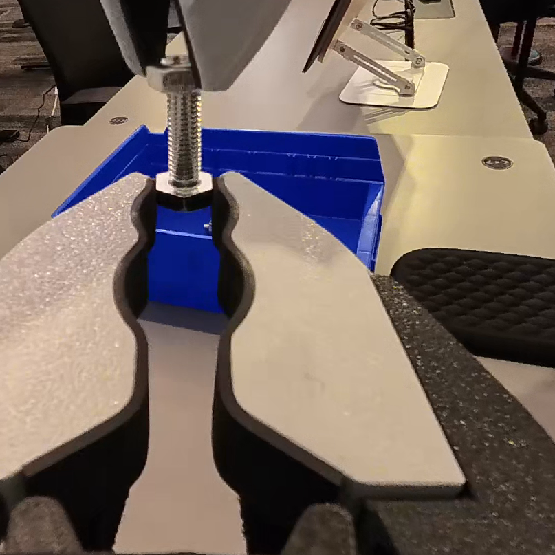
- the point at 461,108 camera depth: 96.7 cm
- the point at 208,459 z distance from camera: 42.9 cm
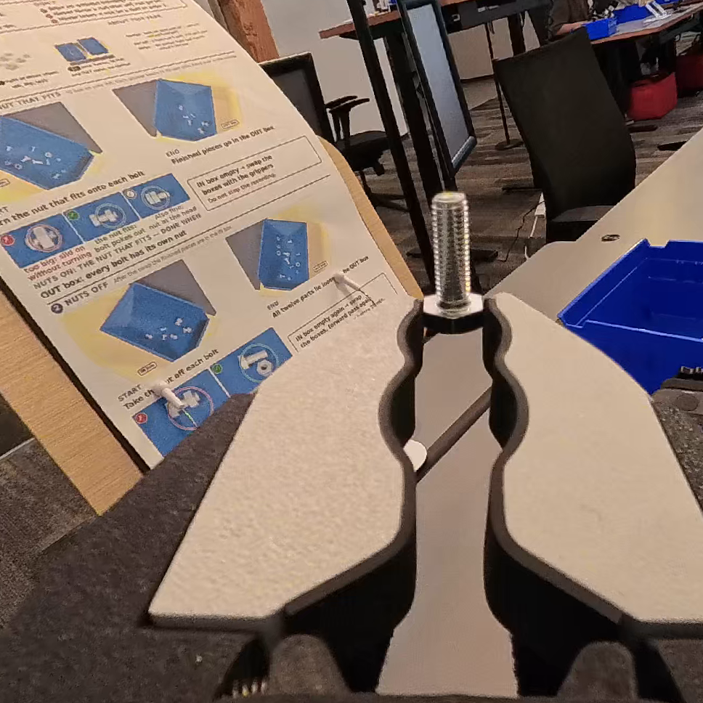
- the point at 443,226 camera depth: 12.2 cm
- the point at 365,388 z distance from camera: 9.8 cm
